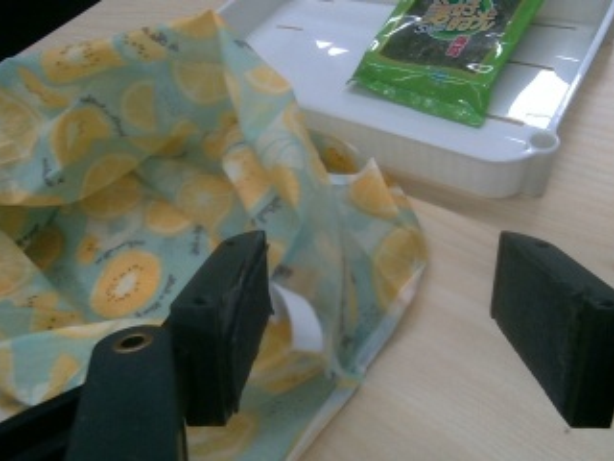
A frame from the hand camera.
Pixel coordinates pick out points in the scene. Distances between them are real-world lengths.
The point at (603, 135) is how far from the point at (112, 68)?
29.1 centimetres

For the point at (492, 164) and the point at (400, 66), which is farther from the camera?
the point at (400, 66)

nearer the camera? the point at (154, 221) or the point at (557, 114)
the point at (557, 114)

